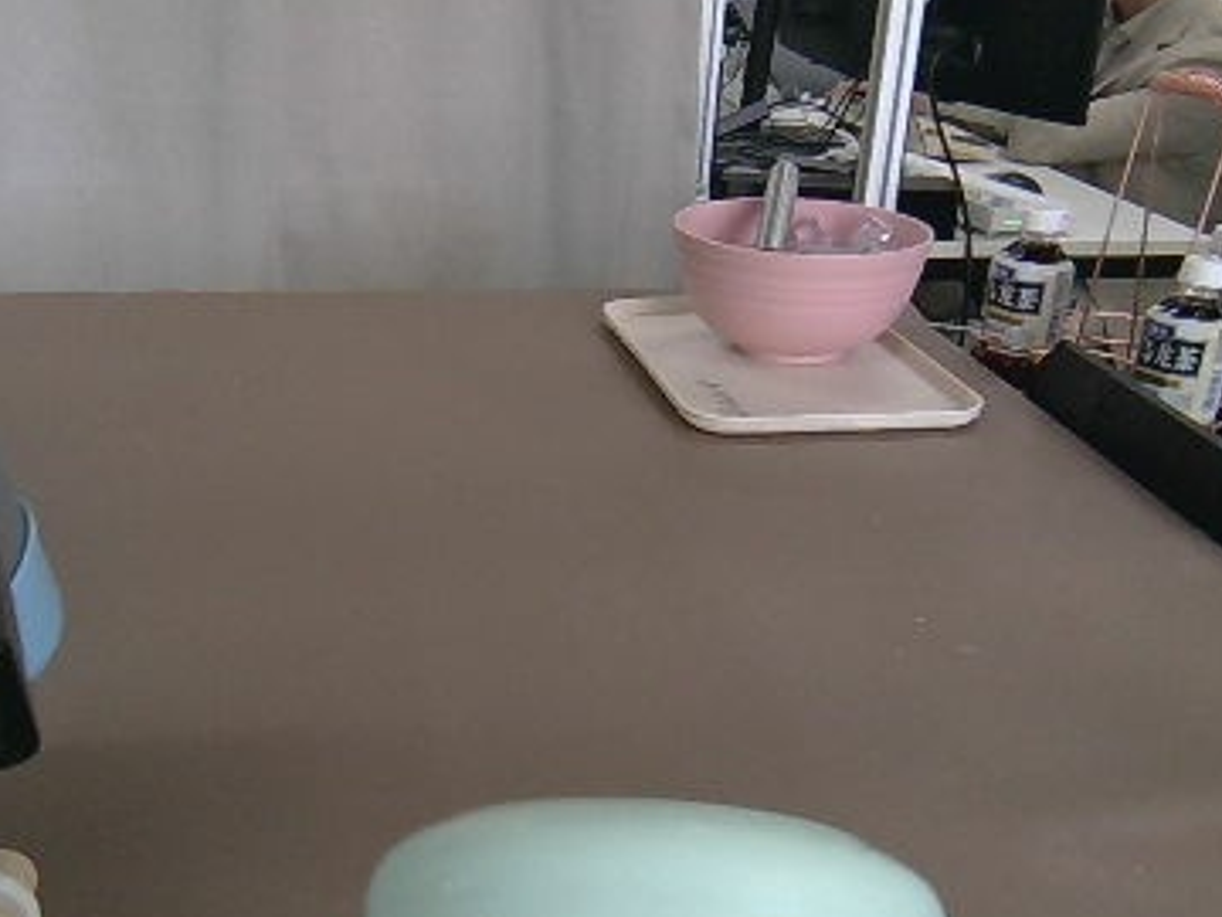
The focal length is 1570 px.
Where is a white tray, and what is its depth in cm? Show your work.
Pixel: (891, 385)
Edge pixels: (636, 354), (978, 410)
Apparent size = sqrt((978 - 636)^2 + (410 - 354)^2) = 347 px
Actual size ≈ 25.3 cm
Distance = focal length * actual size / apparent size = 1570 * 25.3 / 347 = 114.5 cm
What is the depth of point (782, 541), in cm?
91.0
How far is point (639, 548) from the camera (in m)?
0.90
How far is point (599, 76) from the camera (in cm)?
188.2
